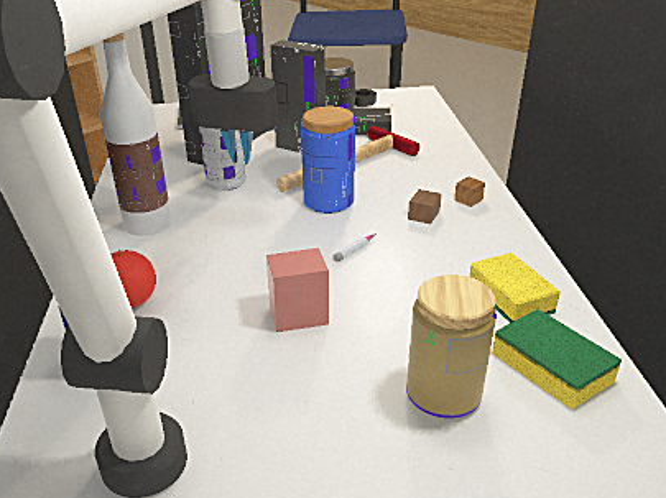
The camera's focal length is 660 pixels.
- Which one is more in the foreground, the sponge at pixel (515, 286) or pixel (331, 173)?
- the sponge at pixel (515, 286)
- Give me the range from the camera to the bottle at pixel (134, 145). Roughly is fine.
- roughly 92 cm
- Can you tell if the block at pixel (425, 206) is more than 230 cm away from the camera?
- no
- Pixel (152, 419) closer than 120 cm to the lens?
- yes
